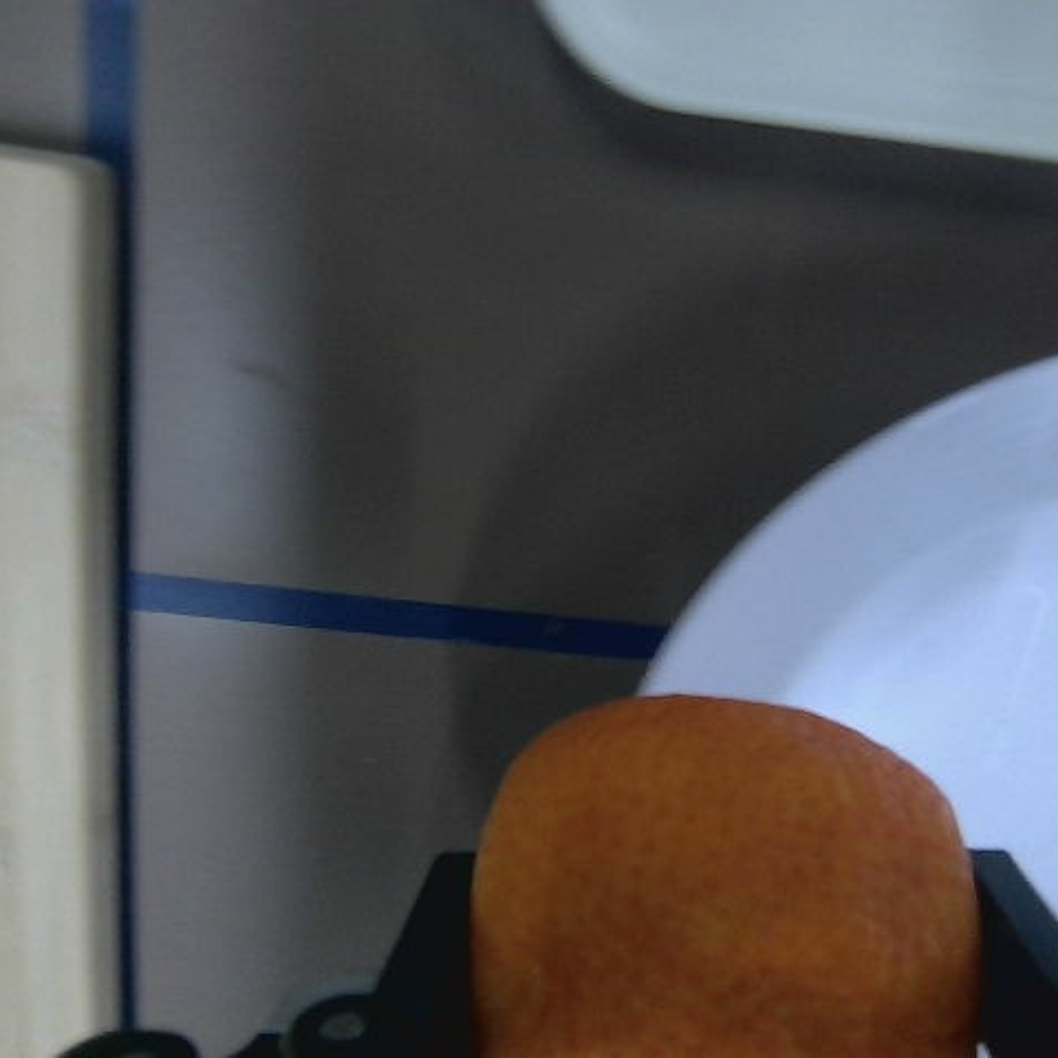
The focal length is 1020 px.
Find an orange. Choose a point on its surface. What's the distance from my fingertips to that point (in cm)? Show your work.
Where the fingertips would meet: pixel (713, 898), depth ≈ 16.0 cm
Orange: pixel (713, 876), depth ≈ 12.7 cm
Forward = object depth - fingertip depth = 12.7 - 16.0 = -3.3 cm
Right of the fingertips ≈ -0.2 cm
Down from the fingertips ≈ -1.5 cm
Distance = sqrt(forward^2 + right^2 + down^2) = sqrt((-3.3)^2 + (-0.2)^2 + (-1.5)^2) = 3.6 cm
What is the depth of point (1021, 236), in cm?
20.4
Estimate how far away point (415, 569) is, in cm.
22.0
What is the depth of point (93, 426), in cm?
20.5
